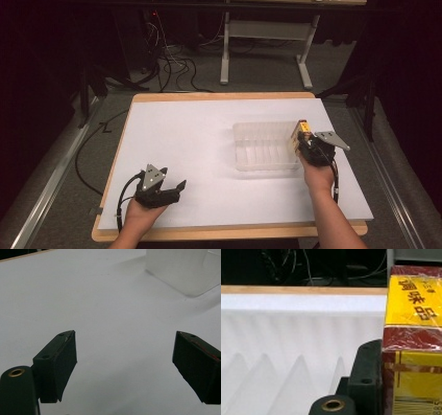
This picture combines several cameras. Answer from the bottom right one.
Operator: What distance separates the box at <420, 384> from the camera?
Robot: 8.0 cm
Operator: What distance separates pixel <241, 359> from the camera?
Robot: 22.0 cm
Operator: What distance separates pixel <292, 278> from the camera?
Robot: 198.9 cm
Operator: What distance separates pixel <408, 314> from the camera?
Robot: 9.1 cm
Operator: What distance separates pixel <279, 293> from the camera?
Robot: 46.6 cm
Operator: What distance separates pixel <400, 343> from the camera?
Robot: 7.9 cm
